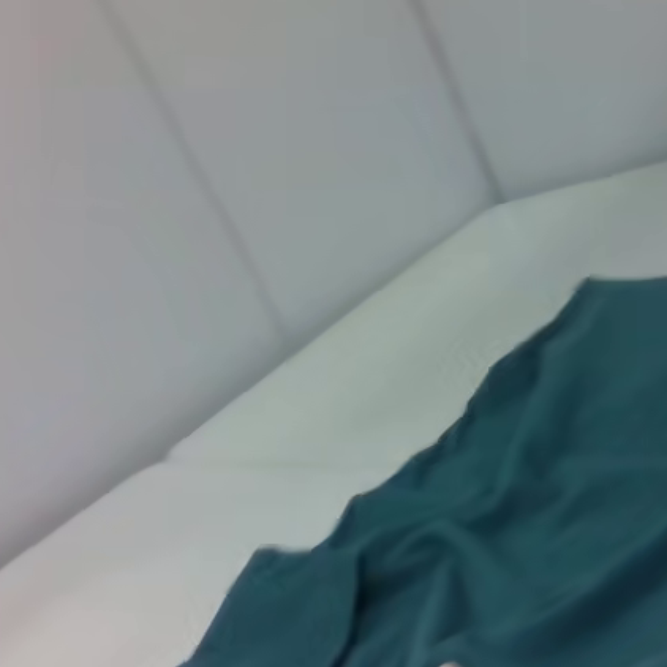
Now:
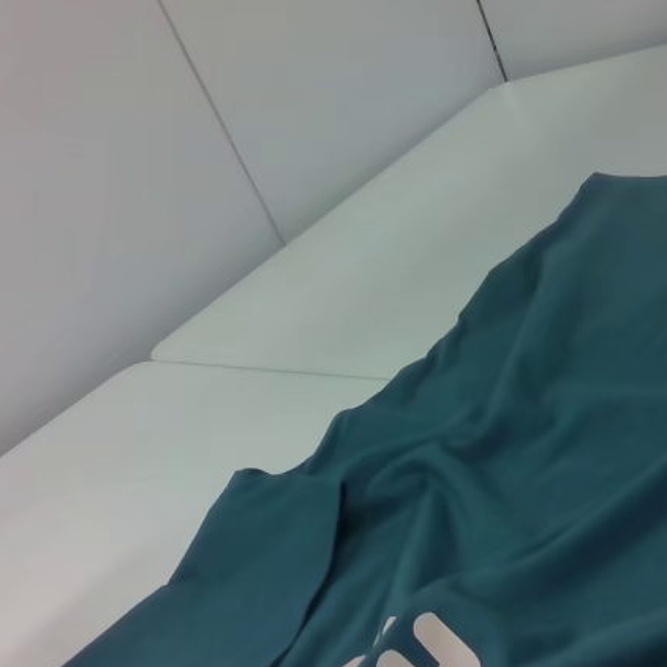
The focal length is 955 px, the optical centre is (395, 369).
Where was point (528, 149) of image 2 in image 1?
[525, 259]
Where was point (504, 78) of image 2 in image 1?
[501, 199]
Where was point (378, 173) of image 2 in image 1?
[382, 285]
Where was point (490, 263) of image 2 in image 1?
[491, 360]
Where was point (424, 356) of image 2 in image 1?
[435, 443]
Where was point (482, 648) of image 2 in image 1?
out of view
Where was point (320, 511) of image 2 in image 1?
[339, 582]
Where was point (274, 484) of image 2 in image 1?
[293, 562]
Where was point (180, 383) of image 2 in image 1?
[196, 479]
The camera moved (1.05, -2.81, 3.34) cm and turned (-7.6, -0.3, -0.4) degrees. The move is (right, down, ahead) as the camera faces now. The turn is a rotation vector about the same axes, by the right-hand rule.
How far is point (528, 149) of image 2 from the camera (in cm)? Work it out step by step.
Match in image 1: (525, 259)
Lens distortion: small
With the camera's turn undone = (525, 259) rotated by (7.6, 0.3, 0.4) degrees = (535, 129)
Shift in y = 129 - 149 = -20 px
Pixels from centre = 129 - 369 = -240 px
Depth = (focal length * move down - pixels from centre * move ahead) / shift = (955 * (-2.81) - (-240) * 3.34) / (-20) = (-2683.55 - (-801.6)) / (-20) = -1881.95 / (-20) = 94.1 cm
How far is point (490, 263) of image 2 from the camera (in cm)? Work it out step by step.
Match in image 1: (491, 360)
Lens distortion: small
With the camera's turn undone = (491, 360) rotated by (7.6, 0.3, 0.4) degrees = (498, 233)
Shift in y = 233 - 263 = -30 px
Pixels from centre = 233 - 369 = -136 px
Depth = (focal length * move down - pixels from centre * move ahead) / shift = (955 * (-2.81) - (-136) * 3.34) / (-30) = (-2683.55 - (-454.24)) / (-30) = -2229.31 / (-30) = 74.3 cm
